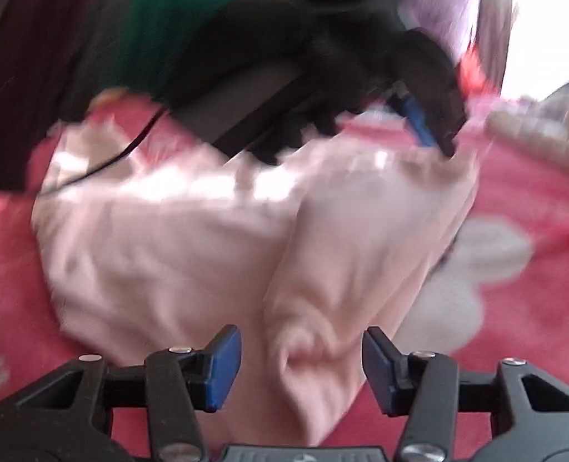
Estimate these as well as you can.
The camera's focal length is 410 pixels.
Determine whether the spot at pixel (254,205) is positioned at a distance of less than 53 centimetres from the camera.
A: No
B: Yes
B
So how far away from us is the spot at pixel (447,103) in this picture?
A: 11.7 centimetres
B: 48.2 centimetres
C: 5.8 centimetres
D: 23.8 centimetres
D
What's the as-the-crow-flies distance from the spot at pixel (553,301) to the spot at pixel (179,152)?
A: 38.7 centimetres
B: 24.0 centimetres
C: 14.8 centimetres
A
Straight-line distance, the spot at pixel (221,93) to the spot at pixel (254,205)?
A: 6.5 centimetres
B: 1.6 centimetres
C: 3.3 centimetres
D: 12.9 centimetres
D
Compared with the spot at pixel (553,301), is the spot at pixel (388,8) closer to the camera?
A: Yes
B: No
A
Estimate how far from the lens the spot at pixel (221,93) is.
A: 40.9 centimetres
B: 10.4 centimetres
C: 20.6 centimetres
D: 81.0 centimetres
C
Which is the far one, the spot at pixel (325,99) or the spot at pixel (179,152)?
A: the spot at pixel (179,152)
B: the spot at pixel (325,99)
A
Say how far the spot at pixel (388,8) is from the spot at pixel (325,99).
A: 17.3 centimetres
B: 28.4 centimetres
C: 6.4 centimetres
D: 10.5 centimetres
C
